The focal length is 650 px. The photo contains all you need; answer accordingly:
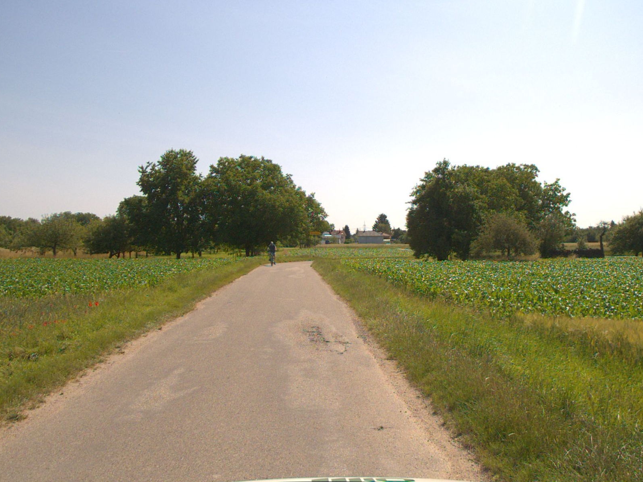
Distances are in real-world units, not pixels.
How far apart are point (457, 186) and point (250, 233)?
82.2ft

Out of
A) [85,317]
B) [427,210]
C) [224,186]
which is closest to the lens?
[85,317]

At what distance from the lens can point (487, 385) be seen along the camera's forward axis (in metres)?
5.59

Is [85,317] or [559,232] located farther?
[559,232]

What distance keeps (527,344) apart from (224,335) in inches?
194

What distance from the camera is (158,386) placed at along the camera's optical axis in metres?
6.96

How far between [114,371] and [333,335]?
3.91 meters

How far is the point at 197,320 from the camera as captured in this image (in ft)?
42.5

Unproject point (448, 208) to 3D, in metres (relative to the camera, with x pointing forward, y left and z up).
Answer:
(66.20, -13.02, 3.20)

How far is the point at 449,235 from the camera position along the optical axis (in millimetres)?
65573

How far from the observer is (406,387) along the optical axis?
22.1 ft

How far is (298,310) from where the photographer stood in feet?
46.2

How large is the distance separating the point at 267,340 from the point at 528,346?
3.90m

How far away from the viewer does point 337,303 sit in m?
15.8

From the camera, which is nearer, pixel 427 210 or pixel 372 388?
pixel 372 388

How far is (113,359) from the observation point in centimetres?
866

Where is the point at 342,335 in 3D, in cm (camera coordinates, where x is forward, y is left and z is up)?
(1069, -34, -148)

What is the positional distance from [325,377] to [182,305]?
8.89m

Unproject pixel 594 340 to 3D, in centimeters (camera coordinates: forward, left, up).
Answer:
(889, -375, -130)

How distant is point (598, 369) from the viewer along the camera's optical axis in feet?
23.1

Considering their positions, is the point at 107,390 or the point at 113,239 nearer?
the point at 107,390

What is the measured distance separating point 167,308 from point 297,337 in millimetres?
4872

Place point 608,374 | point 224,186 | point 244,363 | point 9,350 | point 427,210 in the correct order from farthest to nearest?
point 224,186
point 427,210
point 9,350
point 244,363
point 608,374
